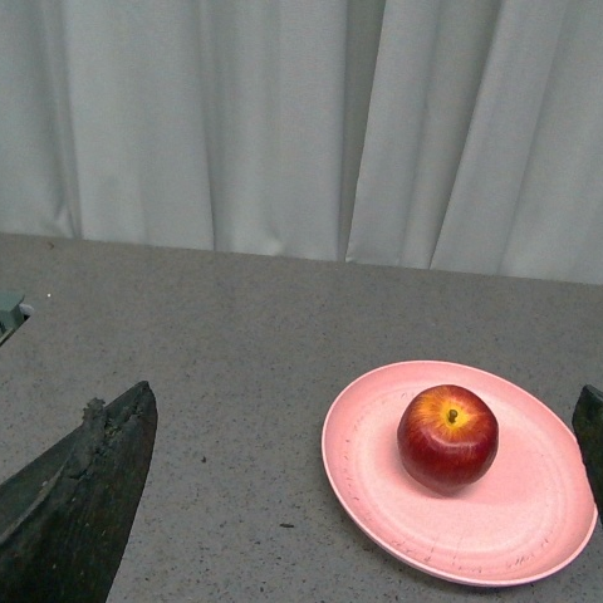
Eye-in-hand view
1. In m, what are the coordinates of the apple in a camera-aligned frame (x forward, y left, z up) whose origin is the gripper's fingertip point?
(0.277, -0.091, -0.076)
